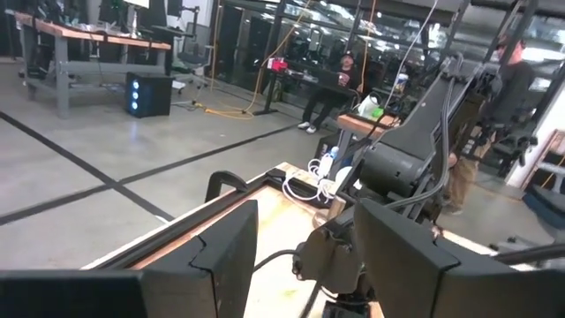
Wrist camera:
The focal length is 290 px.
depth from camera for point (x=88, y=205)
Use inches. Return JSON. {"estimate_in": 76.0}
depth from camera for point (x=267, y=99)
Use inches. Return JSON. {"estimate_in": 208.6}
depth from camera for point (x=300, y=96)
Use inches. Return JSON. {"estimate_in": 203.2}
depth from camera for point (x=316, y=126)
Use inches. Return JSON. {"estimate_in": 179.0}
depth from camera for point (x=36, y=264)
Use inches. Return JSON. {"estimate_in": 56.7}
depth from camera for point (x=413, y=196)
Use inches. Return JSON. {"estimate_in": 11.5}
